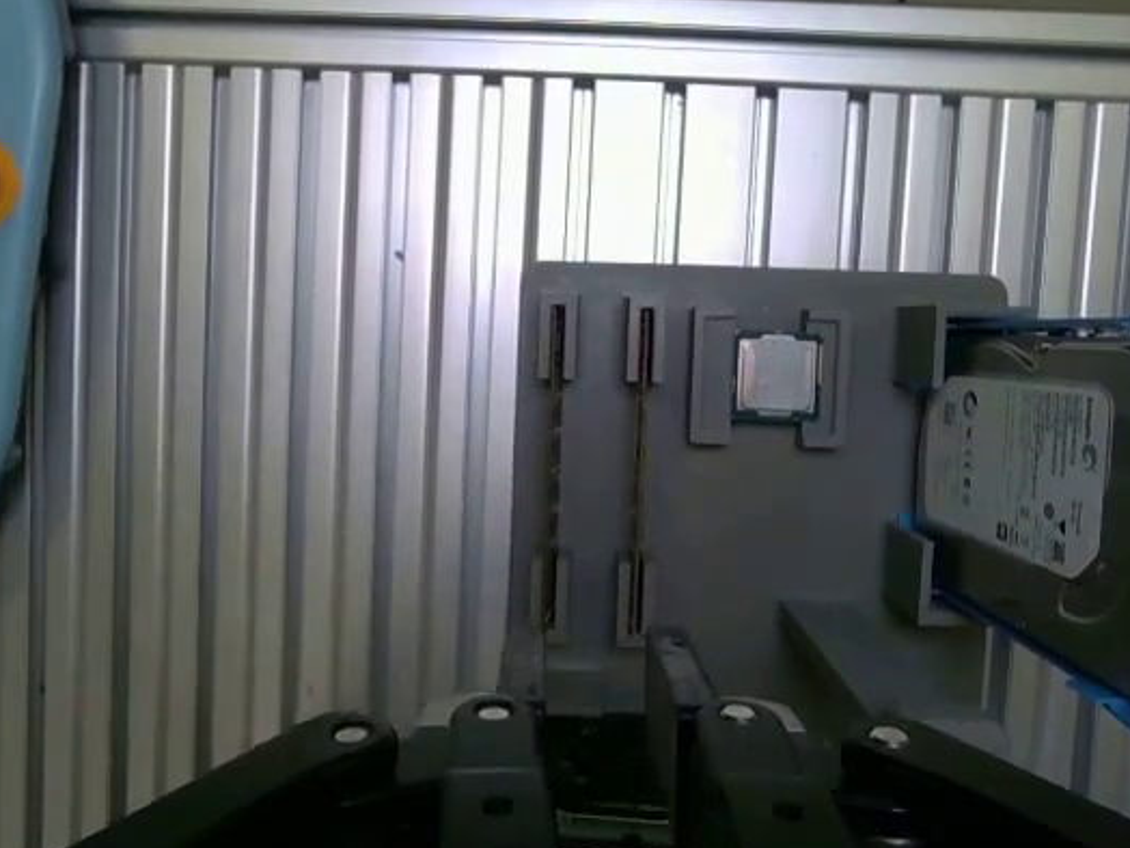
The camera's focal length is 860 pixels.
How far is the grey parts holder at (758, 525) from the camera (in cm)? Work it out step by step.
Physical span ≈ 17.0 cm
Opposite edges: (516, 482), (910, 499)
Span in the image = sqrt((910 - 516)^2 + (499 - 482)^2) = 394 px
Depth = focal length * physical span / span in the image = 860 * 17.0 / 394 = 37.1 cm
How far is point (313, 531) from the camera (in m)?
0.38
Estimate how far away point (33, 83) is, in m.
0.33
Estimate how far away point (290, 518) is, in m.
0.38
